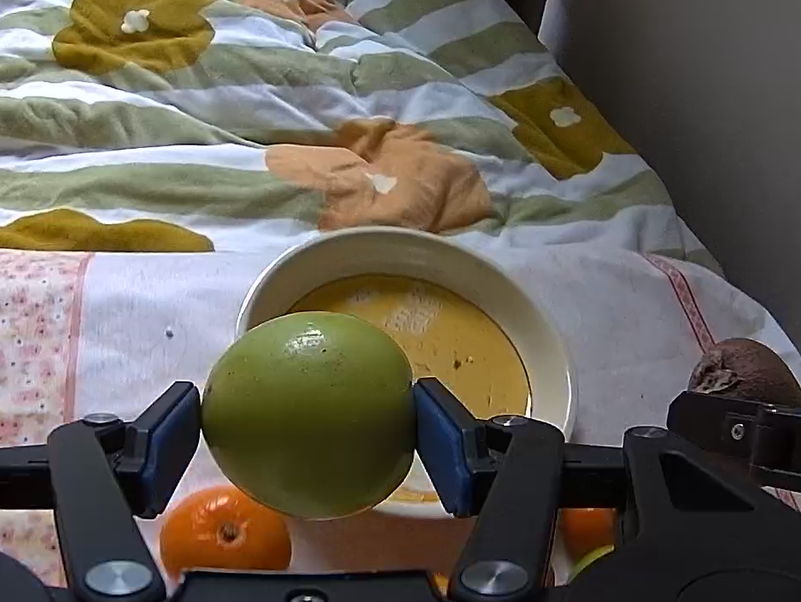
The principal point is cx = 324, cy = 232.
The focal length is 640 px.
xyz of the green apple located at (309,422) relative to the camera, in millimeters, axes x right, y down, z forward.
(1, 36, 129)
